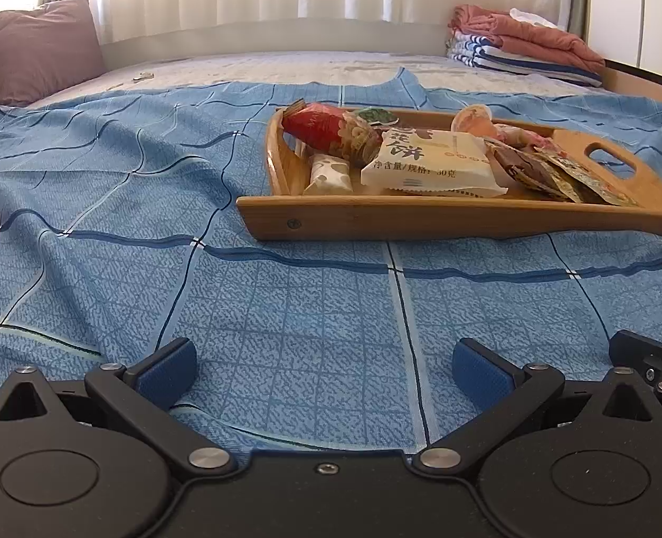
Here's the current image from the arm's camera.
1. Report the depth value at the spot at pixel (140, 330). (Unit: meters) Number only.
0.154
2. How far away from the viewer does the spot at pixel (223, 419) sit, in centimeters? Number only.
12.6
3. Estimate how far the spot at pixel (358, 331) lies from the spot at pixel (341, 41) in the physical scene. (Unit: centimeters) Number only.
158.1
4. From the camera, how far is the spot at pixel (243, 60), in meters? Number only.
1.151
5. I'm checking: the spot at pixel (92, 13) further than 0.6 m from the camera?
yes
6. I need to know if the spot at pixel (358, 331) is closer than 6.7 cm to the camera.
no
